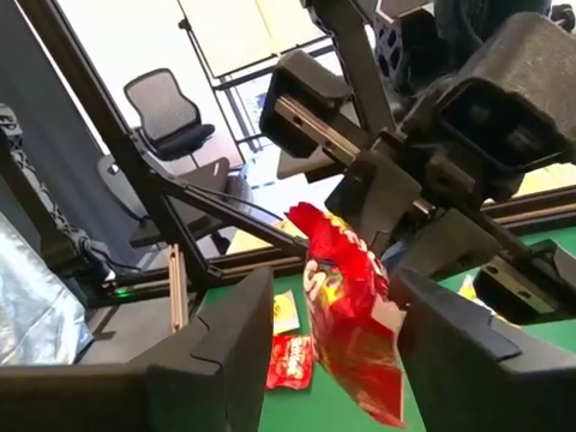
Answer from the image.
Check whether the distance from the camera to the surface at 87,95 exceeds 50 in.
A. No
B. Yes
A
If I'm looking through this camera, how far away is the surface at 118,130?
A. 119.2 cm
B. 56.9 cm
B
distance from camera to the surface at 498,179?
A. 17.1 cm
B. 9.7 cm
A
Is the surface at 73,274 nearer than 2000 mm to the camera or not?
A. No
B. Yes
B
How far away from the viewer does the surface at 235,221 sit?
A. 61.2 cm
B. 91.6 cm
A
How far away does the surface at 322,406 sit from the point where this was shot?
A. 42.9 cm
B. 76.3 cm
A
